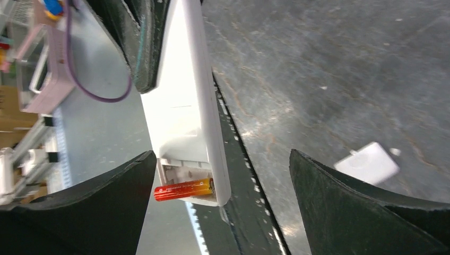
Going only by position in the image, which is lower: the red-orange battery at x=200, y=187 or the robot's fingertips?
The red-orange battery at x=200, y=187
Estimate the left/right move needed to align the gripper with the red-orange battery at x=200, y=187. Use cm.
Left: 1.3 cm
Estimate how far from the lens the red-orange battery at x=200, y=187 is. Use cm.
14.5 cm
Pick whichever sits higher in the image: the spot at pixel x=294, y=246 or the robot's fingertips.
The robot's fingertips
